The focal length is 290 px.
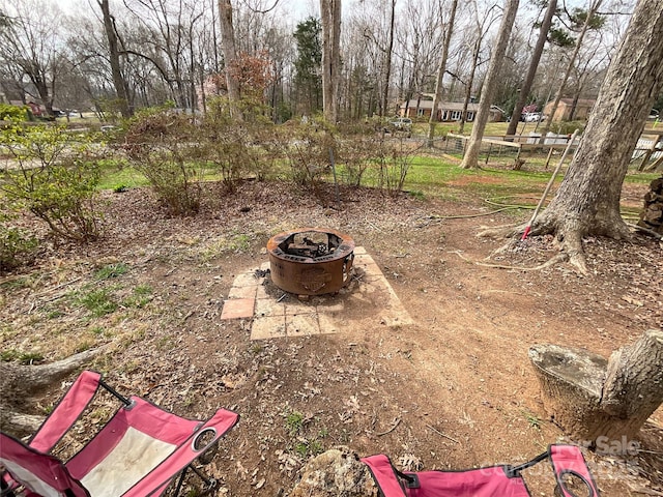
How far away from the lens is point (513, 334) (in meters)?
2.91

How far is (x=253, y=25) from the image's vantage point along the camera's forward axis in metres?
25.1

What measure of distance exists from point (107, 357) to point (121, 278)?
62.3 inches

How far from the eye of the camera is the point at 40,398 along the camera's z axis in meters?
2.12

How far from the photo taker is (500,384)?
2357 millimetres

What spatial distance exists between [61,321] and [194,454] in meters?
2.64

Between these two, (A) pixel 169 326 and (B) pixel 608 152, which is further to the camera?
(B) pixel 608 152

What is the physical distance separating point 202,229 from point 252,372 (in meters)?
3.74

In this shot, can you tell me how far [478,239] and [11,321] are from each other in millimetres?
6253

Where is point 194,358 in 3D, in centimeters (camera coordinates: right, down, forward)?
(-122, 98, 258)

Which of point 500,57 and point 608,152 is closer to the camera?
point 608,152

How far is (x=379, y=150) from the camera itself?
22.5 feet

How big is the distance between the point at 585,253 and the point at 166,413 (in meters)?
5.17

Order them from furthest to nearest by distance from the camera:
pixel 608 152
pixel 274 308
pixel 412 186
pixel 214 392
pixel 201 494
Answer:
pixel 412 186 > pixel 608 152 > pixel 274 308 > pixel 214 392 > pixel 201 494

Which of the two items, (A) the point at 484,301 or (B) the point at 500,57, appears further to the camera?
(B) the point at 500,57

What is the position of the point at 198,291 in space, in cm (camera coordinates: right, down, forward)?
(-163, 53, 356)

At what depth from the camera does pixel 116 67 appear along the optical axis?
1474 centimetres

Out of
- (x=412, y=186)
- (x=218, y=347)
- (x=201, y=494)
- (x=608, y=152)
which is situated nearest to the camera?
(x=201, y=494)

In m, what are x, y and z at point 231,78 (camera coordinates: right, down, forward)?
(-3.42, -5.84, 9.96)

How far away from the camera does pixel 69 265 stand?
4031 mm

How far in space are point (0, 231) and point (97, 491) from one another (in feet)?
14.3

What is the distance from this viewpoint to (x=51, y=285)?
11.8 feet

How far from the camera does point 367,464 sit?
4.36 ft
